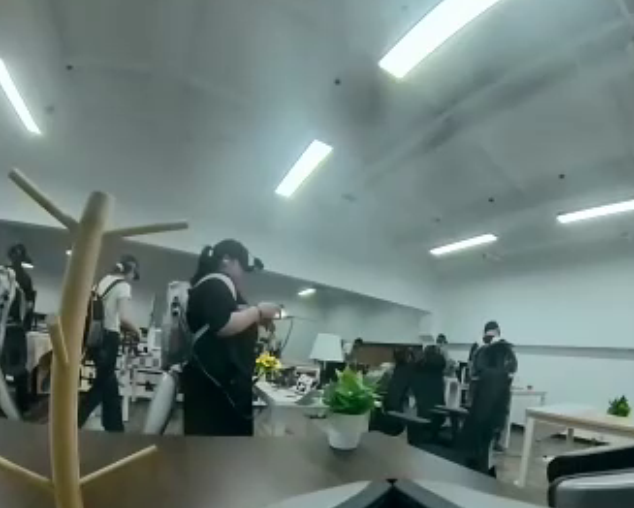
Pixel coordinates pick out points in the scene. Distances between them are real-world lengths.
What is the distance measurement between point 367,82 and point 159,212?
3113 millimetres

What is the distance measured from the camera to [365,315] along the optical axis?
6031 mm

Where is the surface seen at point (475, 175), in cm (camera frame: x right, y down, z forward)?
(196.6, -110.7, 349.4)

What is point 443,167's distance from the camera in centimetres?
357.6

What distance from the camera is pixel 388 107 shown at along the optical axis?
3106 millimetres

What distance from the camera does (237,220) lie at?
462.4 centimetres

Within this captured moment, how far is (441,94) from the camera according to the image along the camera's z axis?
269.7 cm

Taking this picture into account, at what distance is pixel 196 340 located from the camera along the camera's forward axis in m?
1.319

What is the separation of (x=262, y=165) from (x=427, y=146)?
229.9cm

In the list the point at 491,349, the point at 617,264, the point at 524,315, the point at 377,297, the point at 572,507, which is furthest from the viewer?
the point at 377,297

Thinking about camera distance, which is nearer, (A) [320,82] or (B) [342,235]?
(A) [320,82]

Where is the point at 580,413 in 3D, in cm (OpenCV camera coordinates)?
(171.4, 95.8, 121.5)

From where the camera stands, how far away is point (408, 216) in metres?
4.780

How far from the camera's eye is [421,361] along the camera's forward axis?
2.138 m

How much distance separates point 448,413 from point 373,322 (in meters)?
4.422

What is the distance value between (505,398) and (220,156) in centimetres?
445.1

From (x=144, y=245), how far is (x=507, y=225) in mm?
5361

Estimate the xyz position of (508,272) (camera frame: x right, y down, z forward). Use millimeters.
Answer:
(3398, 172, 4574)

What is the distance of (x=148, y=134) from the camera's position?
156.99 inches

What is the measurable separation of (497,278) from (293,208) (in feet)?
12.548

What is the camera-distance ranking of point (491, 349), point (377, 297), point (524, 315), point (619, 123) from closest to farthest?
point (491, 349) < point (619, 123) < point (524, 315) < point (377, 297)

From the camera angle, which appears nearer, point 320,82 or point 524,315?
point 320,82

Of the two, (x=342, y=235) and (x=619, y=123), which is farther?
(x=342, y=235)
